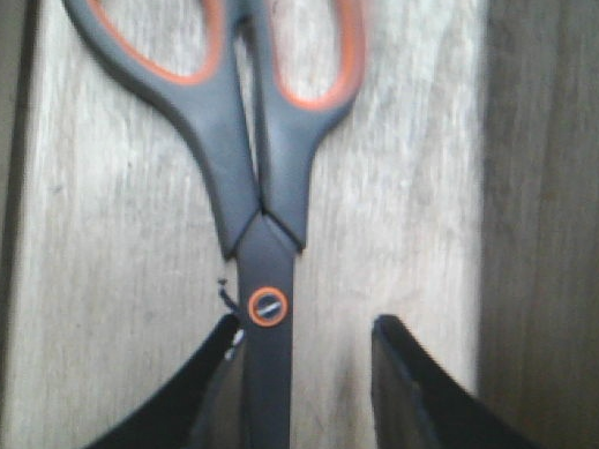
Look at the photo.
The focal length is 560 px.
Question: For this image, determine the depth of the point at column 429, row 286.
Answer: Roughly 17.1 cm from the viewpoint.

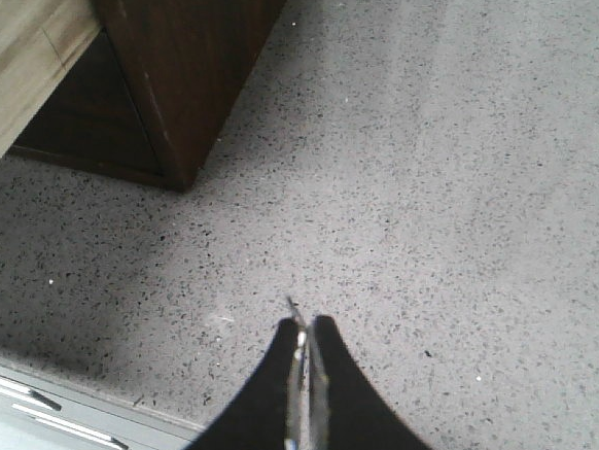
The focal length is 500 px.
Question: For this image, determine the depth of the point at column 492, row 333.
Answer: Roughly 26.4 cm from the viewpoint.

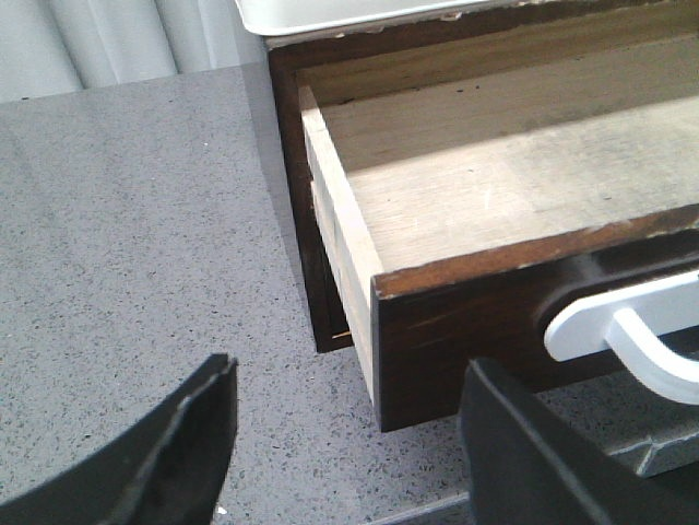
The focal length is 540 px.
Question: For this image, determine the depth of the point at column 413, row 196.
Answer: Roughly 28.7 cm from the viewpoint.

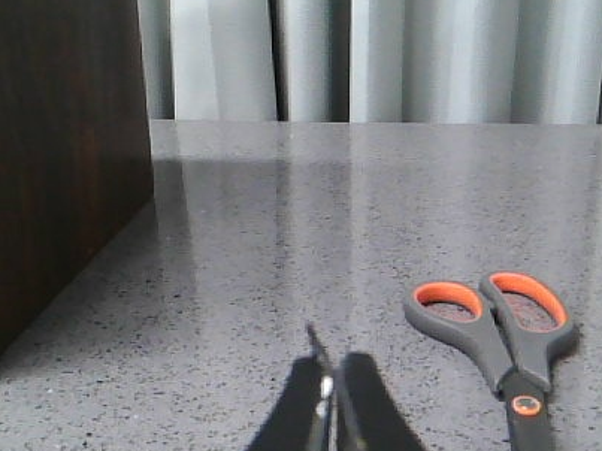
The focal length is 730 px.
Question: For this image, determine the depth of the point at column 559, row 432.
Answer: Roughly 27.7 cm from the viewpoint.

